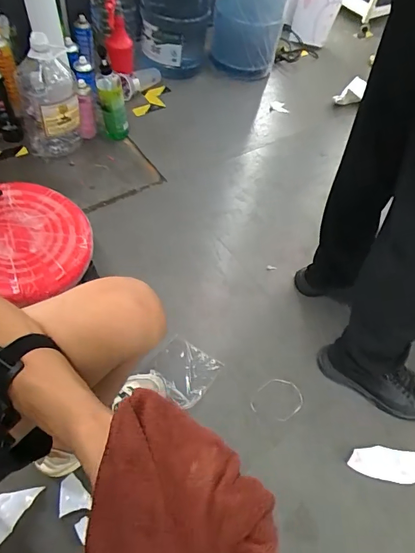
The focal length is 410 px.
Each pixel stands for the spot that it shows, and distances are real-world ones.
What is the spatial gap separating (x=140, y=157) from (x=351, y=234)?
71.4cm

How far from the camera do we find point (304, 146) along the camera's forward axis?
142.8 cm

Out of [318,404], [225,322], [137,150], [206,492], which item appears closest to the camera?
[206,492]

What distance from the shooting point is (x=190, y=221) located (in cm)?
115.3

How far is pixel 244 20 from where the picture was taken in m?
1.451

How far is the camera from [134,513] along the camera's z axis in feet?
0.816

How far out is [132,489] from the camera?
255 mm

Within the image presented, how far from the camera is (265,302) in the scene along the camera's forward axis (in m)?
1.055

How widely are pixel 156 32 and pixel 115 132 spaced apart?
0.419 m

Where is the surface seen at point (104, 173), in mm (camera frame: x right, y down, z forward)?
(-317, -316, 1245)

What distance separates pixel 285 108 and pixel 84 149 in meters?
0.777

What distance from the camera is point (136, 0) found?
146.9 centimetres

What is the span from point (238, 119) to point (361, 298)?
0.981 metres

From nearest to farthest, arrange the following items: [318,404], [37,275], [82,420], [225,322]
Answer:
[82,420] → [37,275] → [318,404] → [225,322]

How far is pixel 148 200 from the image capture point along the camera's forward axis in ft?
3.870

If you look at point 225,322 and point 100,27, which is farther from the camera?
point 100,27

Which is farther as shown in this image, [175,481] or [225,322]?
[225,322]

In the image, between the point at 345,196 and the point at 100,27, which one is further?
the point at 100,27

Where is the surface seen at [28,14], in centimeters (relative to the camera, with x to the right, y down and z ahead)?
(-54.8, -80.5, 124.1)

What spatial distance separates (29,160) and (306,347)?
3.192ft

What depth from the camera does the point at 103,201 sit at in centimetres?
117.8

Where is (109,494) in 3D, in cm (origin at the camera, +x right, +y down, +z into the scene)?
(-6.3, 14.0, 26.0)

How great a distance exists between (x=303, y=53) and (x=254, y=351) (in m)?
1.433
